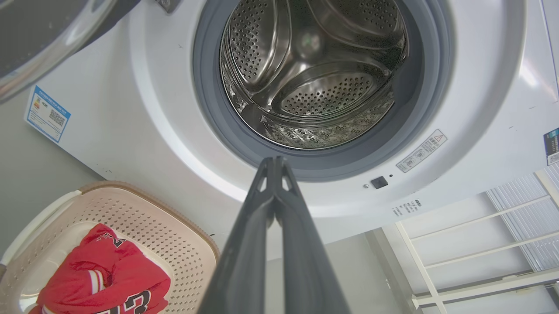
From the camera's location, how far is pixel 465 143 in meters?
0.301

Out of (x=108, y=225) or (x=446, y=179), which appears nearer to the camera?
(x=446, y=179)

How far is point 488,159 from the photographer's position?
0.302 metres

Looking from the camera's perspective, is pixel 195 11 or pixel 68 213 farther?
pixel 68 213

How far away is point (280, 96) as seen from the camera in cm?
70.7

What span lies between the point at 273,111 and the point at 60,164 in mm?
555

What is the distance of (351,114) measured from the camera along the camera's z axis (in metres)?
0.693

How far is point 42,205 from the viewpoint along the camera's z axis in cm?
37.9

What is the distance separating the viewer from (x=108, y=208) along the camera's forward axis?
1.323 feet

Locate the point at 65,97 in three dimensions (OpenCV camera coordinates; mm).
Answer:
(-352, -90, 344)

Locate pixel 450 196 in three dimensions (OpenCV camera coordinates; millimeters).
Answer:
(287, 75, 352)

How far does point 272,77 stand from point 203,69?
1.292 ft

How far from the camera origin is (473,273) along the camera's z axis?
6.147ft

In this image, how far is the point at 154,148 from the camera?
0.379m

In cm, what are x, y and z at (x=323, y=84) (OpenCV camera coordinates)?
(14.0, -20.7, 66.6)

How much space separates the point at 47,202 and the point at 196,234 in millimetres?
283

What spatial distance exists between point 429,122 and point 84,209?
58.3 cm

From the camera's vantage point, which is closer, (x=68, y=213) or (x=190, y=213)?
(x=68, y=213)

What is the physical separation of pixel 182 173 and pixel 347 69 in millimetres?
527

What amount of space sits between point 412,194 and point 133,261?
494mm

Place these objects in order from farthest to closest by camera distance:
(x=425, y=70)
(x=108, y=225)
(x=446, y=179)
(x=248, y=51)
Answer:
(x=248, y=51), (x=108, y=225), (x=446, y=179), (x=425, y=70)

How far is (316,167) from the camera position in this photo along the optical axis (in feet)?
1.275

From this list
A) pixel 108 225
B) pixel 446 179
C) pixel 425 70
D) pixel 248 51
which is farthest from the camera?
pixel 248 51
